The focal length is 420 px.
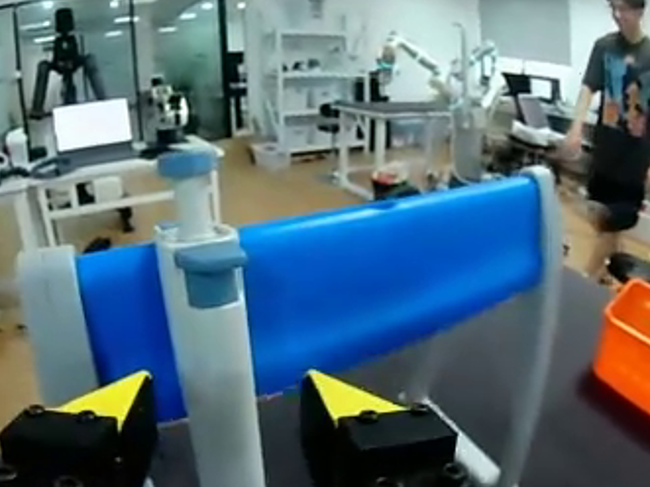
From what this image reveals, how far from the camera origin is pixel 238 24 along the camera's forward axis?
5.17 m

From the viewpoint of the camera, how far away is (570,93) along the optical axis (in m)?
4.54

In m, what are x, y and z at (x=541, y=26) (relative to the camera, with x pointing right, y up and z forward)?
(3.151, 2.797, 4.611)

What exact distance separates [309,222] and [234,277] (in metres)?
0.06

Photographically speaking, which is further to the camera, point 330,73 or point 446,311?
point 330,73

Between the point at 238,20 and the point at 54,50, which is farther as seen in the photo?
the point at 238,20

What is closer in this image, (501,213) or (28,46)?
(501,213)

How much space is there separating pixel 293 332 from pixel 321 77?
4832 millimetres

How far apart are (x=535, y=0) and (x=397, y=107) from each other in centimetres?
340.2

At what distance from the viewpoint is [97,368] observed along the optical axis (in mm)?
124

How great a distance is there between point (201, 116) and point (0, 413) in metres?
5.07

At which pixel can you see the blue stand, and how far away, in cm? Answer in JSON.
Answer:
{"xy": [364, 279], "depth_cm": 18.0}

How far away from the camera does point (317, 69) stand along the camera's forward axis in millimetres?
4485

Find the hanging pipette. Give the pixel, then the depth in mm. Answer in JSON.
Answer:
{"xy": [218, 360], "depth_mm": 118}

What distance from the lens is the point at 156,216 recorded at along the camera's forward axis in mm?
2986

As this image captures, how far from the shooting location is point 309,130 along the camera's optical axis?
180.40 inches

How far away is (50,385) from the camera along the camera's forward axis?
11.3cm

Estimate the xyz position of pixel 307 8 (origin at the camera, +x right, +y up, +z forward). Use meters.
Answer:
(-0.081, 2.675, 4.268)

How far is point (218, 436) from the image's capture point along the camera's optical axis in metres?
0.12
